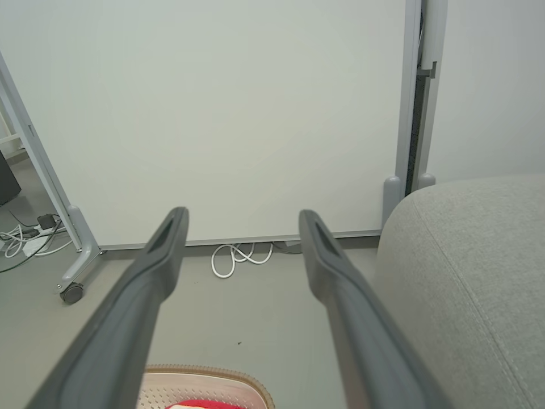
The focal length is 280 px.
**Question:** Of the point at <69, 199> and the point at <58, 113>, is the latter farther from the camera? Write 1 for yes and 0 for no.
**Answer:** 0

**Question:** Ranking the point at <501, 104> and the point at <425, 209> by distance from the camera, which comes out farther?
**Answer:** point at <501, 104>

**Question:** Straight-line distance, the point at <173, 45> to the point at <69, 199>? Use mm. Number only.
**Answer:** 598

